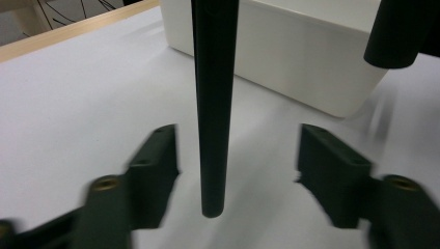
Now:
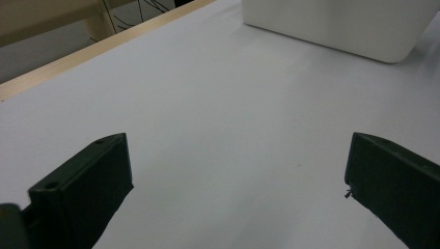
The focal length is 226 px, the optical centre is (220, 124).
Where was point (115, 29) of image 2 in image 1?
[51, 25]
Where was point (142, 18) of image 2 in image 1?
[85, 14]
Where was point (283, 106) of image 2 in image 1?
[193, 192]
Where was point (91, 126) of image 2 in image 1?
out of view
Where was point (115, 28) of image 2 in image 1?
[51, 23]
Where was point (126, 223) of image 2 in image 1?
out of view
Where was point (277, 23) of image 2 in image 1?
hidden
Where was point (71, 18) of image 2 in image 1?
out of view
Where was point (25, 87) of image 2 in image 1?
out of view
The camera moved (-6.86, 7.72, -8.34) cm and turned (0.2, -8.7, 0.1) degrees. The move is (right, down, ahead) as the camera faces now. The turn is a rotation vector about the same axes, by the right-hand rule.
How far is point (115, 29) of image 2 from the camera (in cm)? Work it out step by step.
Match in image 1: (51, 25)
Lens distortion: small
With the camera's turn undone = (51, 25) rotated by (-0.2, 8.7, -0.1) degrees = (99, 35)
Parallax in x = 99 − 115 = -16 px
Pixels from centre = 99 − 220 = -121 px
Depth = (focal length × move right − pixels from centre × move ahead) ÷ parallax = (226 × (-6.86) − (-121) × (-8.34)) ÷ (-16) = (-1550.36 − 1009.14) ÷ (-16) = -2559.5 ÷ (-16) = 160.0 cm
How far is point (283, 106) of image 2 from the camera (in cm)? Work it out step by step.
Match in image 1: (193, 192)
Lens distortion: small
With the camera's turn undone = (193, 192) rotated by (-0.2, 8.7, -0.1) degrees = (228, 192)
Parallax in y = 192 − 106 = 86 px
Pixels from centre = 192 − 124 = 68 px
Depth = (focal length × move down − pixels from centre × move ahead) ÷ parallax = (226 × 7.72 − 68 × (-8.34)) ÷ 86 = (1744.72 − (-567.12)) ÷ 86 = 2311.84 ÷ 86 = 26.9 cm
